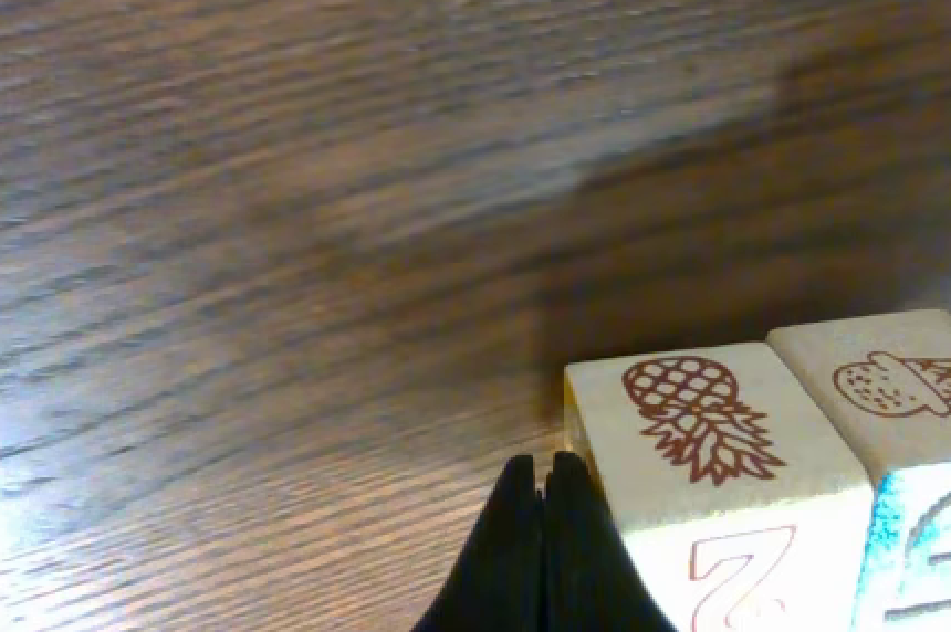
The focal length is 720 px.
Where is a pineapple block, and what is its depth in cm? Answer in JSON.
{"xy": [730, 476], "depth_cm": 8.2}
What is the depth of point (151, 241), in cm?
7.8
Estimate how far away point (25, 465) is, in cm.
8.3
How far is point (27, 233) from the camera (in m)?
0.074
